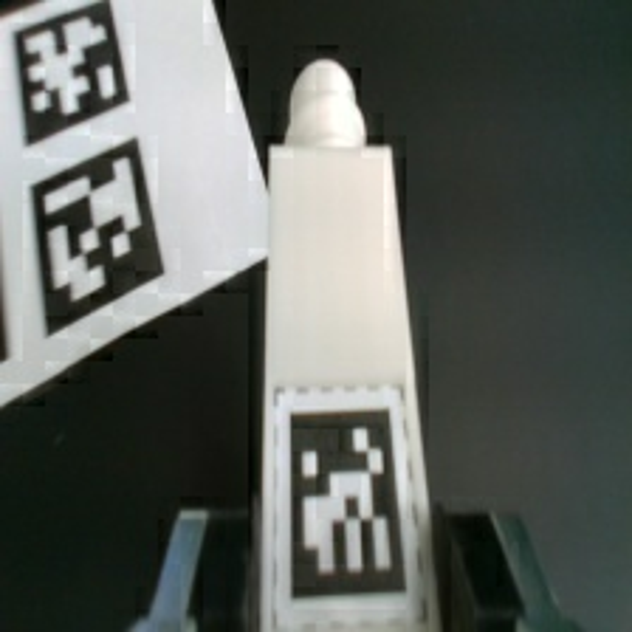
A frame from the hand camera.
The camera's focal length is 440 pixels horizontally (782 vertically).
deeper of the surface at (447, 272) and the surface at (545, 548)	The surface at (447, 272).
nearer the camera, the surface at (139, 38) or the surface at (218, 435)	The surface at (218, 435).
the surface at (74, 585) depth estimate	6.0 inches.
